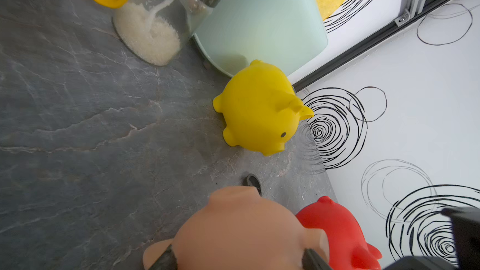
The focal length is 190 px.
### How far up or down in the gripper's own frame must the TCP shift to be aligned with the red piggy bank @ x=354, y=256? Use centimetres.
13.7 down

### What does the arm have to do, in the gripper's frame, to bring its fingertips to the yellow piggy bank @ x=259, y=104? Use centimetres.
2.5 right, then 3.3 up, then 16.0 forward

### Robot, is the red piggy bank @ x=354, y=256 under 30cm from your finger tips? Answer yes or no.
yes

